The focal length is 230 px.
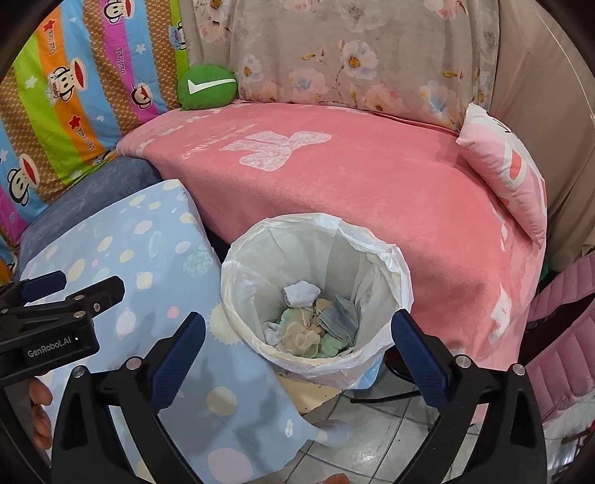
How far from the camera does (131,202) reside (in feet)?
1.582

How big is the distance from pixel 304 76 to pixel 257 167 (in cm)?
72.5

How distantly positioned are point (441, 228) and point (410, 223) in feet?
0.189

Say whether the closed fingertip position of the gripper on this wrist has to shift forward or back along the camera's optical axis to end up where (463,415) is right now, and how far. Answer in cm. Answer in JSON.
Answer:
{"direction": "back", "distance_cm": 8.8}

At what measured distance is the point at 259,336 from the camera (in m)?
0.379

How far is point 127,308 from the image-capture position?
27.4 cm

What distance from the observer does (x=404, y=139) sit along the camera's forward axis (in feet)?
1.938

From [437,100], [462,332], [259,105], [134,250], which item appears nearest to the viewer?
[462,332]

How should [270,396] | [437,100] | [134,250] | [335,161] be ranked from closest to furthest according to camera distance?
[270,396]
[134,250]
[335,161]
[437,100]

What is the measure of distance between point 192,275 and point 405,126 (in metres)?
0.830

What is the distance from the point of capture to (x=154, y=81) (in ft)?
2.599

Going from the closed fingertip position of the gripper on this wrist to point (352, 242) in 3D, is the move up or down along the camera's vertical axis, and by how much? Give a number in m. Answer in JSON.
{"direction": "up", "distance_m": 0.048}

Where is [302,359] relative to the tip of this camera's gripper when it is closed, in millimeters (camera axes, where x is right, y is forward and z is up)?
(3, 95, -78)

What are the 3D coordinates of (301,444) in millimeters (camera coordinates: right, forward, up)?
(2, 176, -201)

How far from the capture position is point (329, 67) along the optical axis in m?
0.740

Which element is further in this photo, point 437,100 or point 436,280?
point 437,100

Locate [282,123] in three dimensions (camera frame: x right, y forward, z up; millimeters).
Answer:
(-55, 696, 427)

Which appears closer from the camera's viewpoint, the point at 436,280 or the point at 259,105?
the point at 436,280

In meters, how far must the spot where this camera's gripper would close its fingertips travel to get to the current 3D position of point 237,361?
0.157

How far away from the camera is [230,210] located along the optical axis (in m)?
0.528

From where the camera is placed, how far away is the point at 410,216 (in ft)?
1.150

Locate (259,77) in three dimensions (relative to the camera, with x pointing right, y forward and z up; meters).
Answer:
(-0.204, 0.932, 0.888)

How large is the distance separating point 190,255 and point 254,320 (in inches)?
6.00

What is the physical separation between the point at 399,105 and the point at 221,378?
0.995 m

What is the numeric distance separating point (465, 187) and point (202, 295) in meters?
0.568

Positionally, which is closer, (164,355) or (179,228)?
(164,355)

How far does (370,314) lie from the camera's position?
356 millimetres
